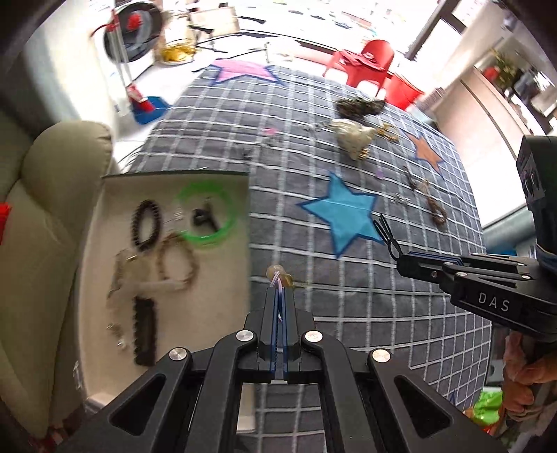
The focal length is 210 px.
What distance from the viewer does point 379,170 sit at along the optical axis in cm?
34.4

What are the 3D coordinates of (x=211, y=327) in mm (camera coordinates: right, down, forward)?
(-76, 97, 211)

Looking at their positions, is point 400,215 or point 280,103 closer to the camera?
point 400,215

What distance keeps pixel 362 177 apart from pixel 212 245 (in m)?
0.254

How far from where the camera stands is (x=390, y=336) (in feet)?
0.814

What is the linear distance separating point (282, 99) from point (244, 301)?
375 millimetres

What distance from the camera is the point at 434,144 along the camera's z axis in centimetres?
44.6

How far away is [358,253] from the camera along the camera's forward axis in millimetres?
279

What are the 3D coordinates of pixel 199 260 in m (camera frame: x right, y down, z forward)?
(-0.092, 0.026, 0.232)

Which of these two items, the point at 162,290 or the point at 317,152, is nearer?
the point at 162,290

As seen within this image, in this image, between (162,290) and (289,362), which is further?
(162,290)

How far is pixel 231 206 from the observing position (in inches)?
10.16

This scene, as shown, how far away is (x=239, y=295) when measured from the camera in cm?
23.0

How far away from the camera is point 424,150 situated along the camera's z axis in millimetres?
417

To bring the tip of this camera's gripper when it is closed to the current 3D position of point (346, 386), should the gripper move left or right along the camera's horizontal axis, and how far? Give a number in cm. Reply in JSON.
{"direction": "right", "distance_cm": 2.0}

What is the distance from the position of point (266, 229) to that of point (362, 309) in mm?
161

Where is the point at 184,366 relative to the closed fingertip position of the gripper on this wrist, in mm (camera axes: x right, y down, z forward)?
(-32, 8, -73)

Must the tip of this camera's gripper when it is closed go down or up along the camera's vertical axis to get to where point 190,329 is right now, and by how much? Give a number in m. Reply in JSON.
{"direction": "down", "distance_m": 0.065}

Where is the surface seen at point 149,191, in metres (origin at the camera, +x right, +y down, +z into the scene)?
(-0.173, -0.062, 0.241)

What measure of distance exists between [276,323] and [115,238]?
250mm

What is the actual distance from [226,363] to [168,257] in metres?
0.199

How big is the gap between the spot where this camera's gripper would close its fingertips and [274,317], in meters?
0.041

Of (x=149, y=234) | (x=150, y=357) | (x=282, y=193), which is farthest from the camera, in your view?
(x=282, y=193)

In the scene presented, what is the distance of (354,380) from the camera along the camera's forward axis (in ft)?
0.174

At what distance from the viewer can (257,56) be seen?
132.3cm

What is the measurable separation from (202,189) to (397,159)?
0.369 meters

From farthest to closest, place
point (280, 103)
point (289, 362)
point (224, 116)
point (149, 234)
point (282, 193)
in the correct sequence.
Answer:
point (280, 103) → point (224, 116) → point (282, 193) → point (149, 234) → point (289, 362)
